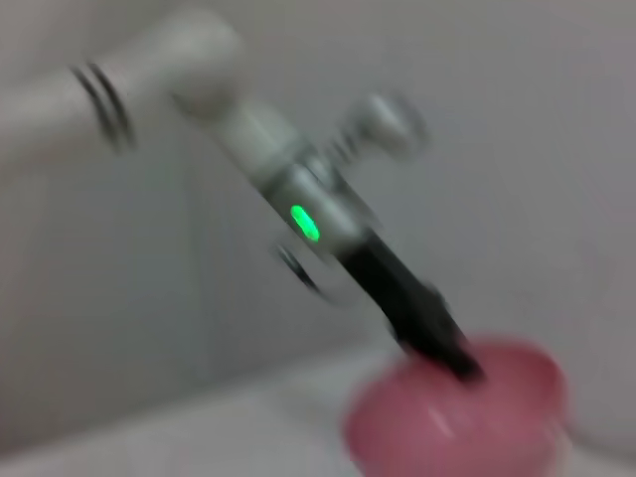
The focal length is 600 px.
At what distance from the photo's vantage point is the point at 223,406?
807 millimetres

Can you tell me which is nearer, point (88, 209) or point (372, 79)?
point (372, 79)

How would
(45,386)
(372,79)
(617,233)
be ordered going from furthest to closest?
(45,386) → (372,79) → (617,233)

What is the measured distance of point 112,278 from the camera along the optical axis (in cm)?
145.1

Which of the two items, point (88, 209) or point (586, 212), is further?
point (88, 209)

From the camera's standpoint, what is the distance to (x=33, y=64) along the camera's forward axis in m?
1.516

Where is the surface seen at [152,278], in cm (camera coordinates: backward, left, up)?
(-149.1, 42.5, -9.6)

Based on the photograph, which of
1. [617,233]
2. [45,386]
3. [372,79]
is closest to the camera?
[617,233]

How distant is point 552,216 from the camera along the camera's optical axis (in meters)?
0.670

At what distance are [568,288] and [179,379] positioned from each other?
1123mm

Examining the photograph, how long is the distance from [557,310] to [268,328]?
28.47 inches

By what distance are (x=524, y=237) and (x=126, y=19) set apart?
1.322 meters

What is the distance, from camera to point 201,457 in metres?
0.681

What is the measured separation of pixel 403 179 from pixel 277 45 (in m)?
0.368

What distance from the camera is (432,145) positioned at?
786 mm

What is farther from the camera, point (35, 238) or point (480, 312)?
point (35, 238)

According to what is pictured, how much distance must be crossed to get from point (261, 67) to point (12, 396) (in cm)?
91.2

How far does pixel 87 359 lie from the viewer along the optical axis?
55.94 inches

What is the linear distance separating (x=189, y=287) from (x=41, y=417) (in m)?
0.440

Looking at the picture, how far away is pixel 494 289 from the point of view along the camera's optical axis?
0.760 meters

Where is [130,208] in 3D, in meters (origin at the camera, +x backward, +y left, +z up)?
(-1.486, 0.477, 0.078)

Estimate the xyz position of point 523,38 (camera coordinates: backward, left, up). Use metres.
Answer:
(-0.639, -0.209, 0.212)

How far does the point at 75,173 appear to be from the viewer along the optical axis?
142.5cm
